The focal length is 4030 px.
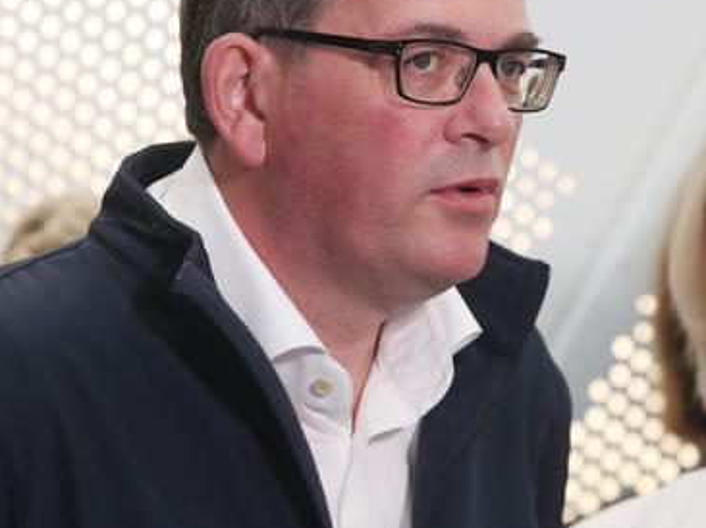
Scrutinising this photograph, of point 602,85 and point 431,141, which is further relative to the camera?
point 602,85

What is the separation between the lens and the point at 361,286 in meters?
3.24

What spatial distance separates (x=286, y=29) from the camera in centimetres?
321

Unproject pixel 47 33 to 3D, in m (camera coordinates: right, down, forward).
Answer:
(-0.34, -0.25, 4.43)

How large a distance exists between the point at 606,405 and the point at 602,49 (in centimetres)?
44

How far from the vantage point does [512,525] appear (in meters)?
3.74

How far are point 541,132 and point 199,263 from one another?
6.02 feet

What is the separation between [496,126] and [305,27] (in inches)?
6.9

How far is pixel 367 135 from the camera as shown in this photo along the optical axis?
314cm

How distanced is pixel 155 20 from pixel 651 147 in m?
0.73

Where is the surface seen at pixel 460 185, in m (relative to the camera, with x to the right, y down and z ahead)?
(0.08, -0.06, 3.16)

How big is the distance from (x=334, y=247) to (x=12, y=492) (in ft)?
1.35

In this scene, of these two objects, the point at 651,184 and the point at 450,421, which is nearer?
the point at 450,421

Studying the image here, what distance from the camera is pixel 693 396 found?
4946 mm

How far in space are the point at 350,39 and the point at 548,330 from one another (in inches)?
72.0

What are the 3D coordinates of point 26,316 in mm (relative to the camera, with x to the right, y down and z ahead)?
(-242, 39, 2994)

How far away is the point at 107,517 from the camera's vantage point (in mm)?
2972

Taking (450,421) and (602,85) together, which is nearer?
(450,421)

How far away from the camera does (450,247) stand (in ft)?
10.3

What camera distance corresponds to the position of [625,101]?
4947mm

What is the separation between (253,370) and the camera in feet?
10.1
